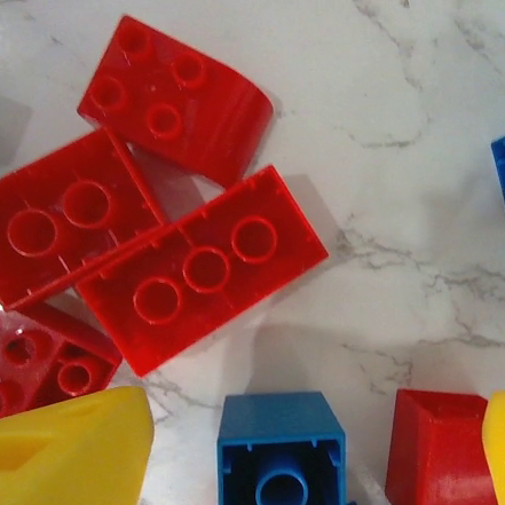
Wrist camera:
(1) Measured horizontally, which side edge of the photo is a longer distance from the red brick at pixel (441,468): left or right? Answer in JSON.
Solution: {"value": "left"}
(2) Assuming x increases rightward, does the red brick at pixel (441,468) have a smaller x-coordinate than the image's centre pixel? Answer in JSON.
Solution: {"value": "no"}
